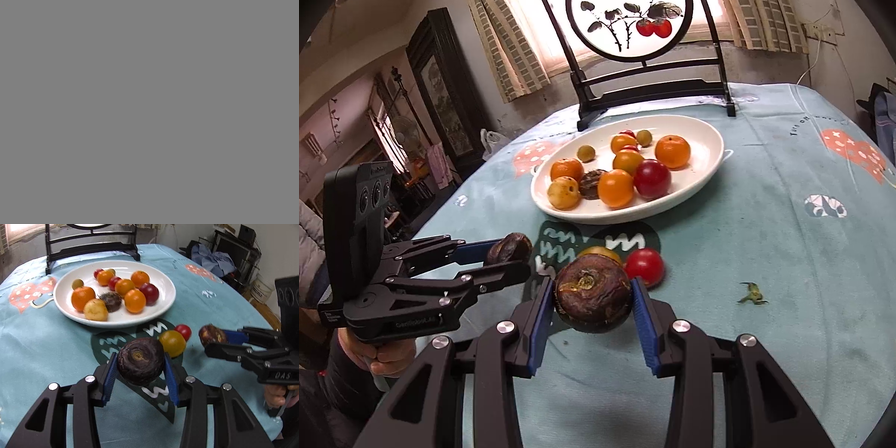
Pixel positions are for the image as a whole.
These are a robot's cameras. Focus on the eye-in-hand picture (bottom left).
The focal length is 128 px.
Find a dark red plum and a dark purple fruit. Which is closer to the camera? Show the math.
Dark red plum: at (151, 291), depth ≈ 22.6 cm
Dark purple fruit: at (140, 361), depth ≈ 10.5 cm
Depths: 10.5 < 22.6
Closer: dark purple fruit
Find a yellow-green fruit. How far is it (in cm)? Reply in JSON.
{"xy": [172, 343], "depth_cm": 16.2}
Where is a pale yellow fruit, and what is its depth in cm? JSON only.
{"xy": [96, 309], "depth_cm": 17.6}
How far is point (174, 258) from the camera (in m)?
0.497
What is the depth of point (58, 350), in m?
0.157
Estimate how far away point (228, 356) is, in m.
0.101
